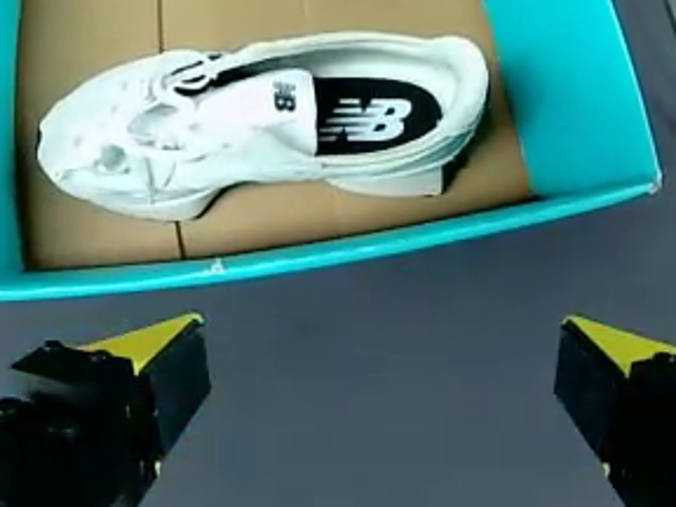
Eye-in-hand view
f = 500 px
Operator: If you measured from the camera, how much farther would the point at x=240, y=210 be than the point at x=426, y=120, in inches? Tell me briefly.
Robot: 2.0 inches, approximately.
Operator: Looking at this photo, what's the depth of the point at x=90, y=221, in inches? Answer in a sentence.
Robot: I'd estimate 13.2 inches.
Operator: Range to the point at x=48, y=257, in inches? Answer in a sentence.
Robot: It's 13.1 inches away.
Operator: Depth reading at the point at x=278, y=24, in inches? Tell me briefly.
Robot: Depth: 13.1 inches.
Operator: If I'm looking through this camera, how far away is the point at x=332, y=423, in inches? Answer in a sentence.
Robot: The depth is 13.7 inches.
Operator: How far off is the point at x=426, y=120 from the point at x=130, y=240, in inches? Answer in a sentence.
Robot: My estimate is 8.7 inches.
